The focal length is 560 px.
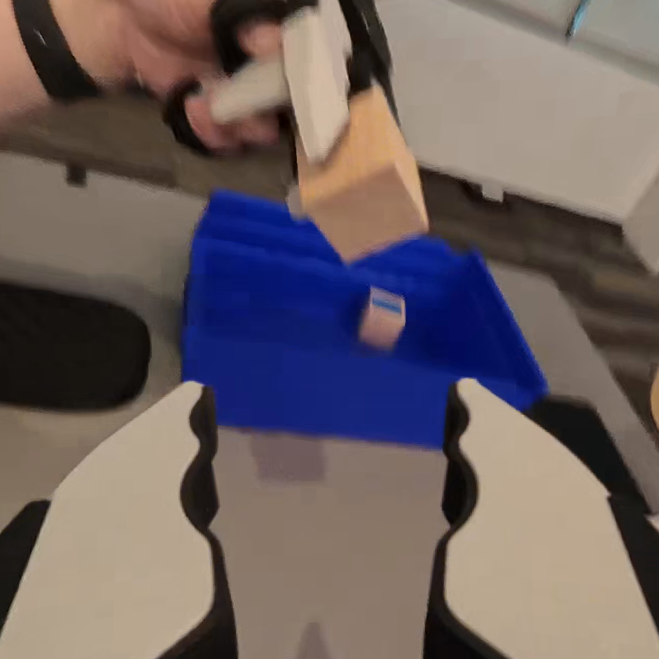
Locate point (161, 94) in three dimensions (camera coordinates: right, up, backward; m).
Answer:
(-0.089, 0.119, -0.323)

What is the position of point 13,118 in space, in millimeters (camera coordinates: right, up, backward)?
(-179, 115, -347)

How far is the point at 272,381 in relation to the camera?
1.383 feet

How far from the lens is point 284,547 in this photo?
39.2cm

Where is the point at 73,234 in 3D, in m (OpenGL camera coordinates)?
(-0.261, 0.089, -0.603)

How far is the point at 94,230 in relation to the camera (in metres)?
0.62

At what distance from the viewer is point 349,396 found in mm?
443

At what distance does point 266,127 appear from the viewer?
0.29 m

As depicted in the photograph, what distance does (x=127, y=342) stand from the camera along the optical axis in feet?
1.58

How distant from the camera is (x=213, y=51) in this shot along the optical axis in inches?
11.88

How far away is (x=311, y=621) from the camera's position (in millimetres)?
354

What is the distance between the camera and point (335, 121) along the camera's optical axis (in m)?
0.22
